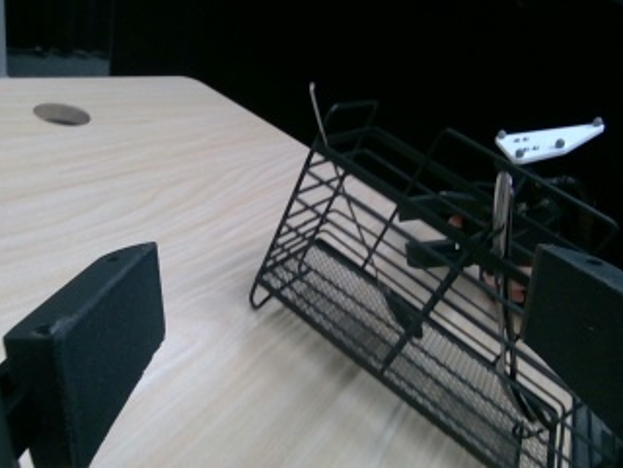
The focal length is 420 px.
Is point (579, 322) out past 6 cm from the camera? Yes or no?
Yes.
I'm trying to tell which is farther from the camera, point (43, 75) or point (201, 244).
Point (43, 75).
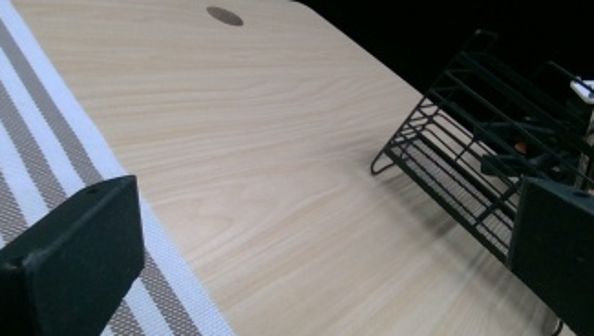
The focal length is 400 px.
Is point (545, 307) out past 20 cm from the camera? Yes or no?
Yes.
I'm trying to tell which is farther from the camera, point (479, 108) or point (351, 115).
Point (479, 108).
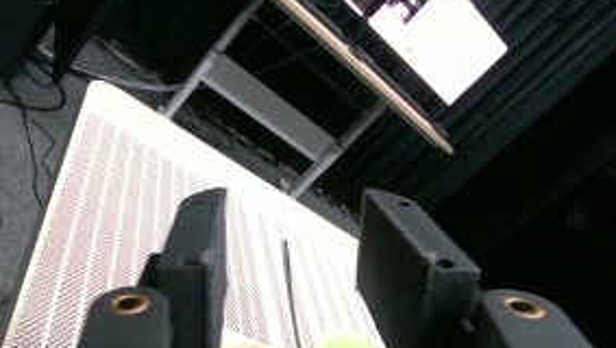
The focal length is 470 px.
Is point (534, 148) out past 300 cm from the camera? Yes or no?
No.
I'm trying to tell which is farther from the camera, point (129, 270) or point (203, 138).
Point (203, 138).
